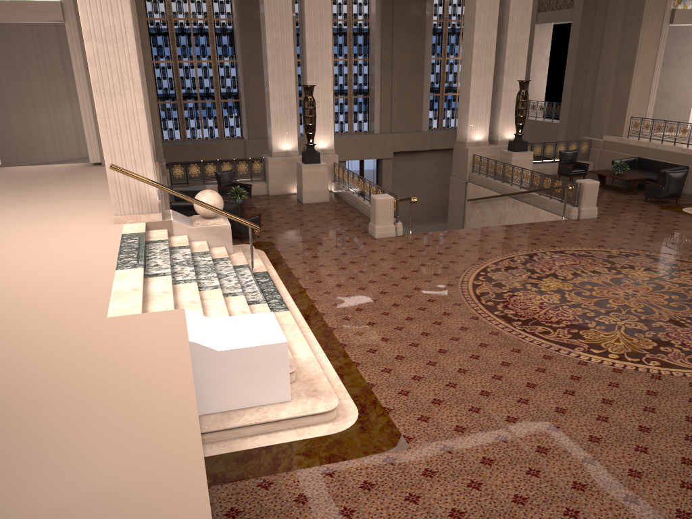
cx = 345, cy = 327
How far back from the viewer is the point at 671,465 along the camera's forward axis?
527 centimetres

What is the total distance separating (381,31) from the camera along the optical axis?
22097 millimetres

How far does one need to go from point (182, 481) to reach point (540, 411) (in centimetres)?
388

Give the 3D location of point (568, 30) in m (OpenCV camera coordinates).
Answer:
(9.27, -12.37, 24.79)

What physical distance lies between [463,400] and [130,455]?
3604mm

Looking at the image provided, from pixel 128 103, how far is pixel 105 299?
3.97m

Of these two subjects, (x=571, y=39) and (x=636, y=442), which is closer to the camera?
(x=636, y=442)

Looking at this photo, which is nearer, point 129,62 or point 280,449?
point 280,449

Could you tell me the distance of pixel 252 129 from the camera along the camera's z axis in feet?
72.4

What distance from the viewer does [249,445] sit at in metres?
5.61

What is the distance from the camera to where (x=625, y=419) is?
594cm

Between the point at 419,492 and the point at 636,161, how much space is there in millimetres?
15680

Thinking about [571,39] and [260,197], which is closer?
[260,197]

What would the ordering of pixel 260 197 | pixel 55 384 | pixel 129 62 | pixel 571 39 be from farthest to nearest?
1. pixel 571 39
2. pixel 260 197
3. pixel 129 62
4. pixel 55 384

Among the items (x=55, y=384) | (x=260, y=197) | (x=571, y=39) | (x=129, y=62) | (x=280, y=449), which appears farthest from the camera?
(x=571, y=39)

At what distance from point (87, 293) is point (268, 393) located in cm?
245

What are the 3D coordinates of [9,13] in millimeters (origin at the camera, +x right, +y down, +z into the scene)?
(-7473, -6980, 13207)

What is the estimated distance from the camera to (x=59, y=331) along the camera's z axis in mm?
5710

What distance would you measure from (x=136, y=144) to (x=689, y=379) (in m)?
8.24

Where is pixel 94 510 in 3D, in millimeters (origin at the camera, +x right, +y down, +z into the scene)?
(-1438, 1046, 3410)

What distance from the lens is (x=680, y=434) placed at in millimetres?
5708

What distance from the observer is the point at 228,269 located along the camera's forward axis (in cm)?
902

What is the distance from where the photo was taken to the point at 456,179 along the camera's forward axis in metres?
18.2
